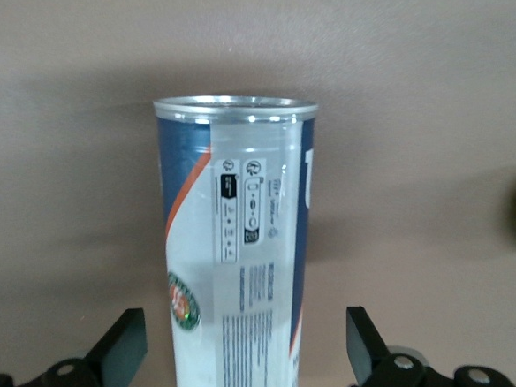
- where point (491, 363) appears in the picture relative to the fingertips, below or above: below
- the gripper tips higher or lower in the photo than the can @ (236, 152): lower
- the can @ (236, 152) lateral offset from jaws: 0.002 m to the left
